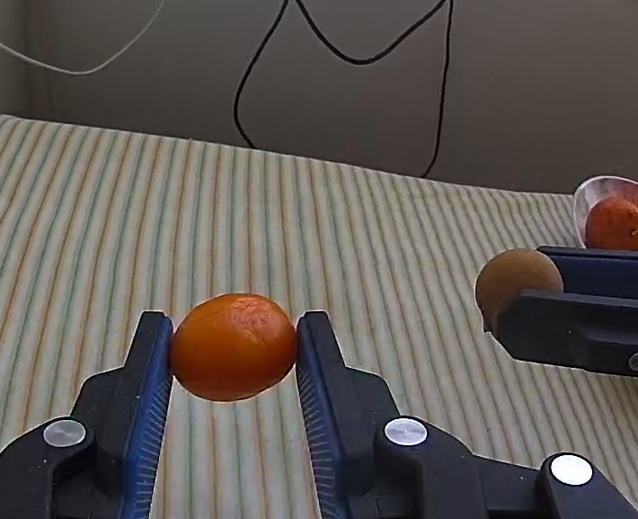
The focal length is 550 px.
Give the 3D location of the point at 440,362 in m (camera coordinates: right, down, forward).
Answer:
(0.059, 0.050, 0.258)

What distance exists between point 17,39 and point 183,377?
1.452 feet

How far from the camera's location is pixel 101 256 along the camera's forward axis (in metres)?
0.248

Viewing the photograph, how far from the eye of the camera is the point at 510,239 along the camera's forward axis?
341 millimetres

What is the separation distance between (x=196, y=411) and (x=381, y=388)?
5.06 inches

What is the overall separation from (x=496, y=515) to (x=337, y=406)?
1.31 inches

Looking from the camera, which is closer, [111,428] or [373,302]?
[111,428]

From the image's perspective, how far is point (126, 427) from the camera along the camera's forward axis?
0.082 m

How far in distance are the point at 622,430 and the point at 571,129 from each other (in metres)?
0.431

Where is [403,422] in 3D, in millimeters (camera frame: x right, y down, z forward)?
(14, 27, 87)

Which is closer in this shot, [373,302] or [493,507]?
[493,507]

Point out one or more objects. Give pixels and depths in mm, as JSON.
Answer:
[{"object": "striped cloth", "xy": [31, 237], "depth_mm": 243}, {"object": "small orange fruit", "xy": [235, 346], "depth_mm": 112}, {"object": "brown fruit", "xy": [518, 278], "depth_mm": 142}]

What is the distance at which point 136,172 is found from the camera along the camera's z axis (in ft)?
0.971

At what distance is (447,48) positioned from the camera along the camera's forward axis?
0.502m

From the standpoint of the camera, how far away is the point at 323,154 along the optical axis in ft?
1.859

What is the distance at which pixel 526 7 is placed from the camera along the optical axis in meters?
0.477

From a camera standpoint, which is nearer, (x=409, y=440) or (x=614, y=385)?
(x=409, y=440)

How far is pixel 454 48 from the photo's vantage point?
502 millimetres
